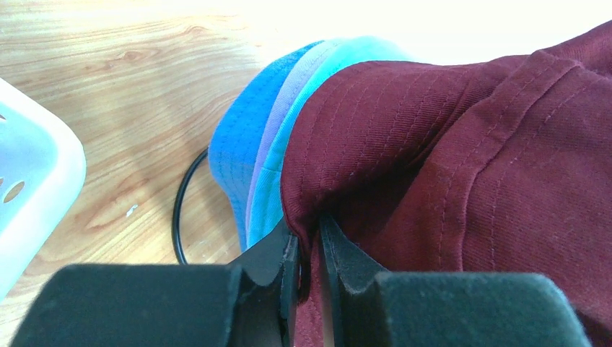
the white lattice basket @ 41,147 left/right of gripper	Left
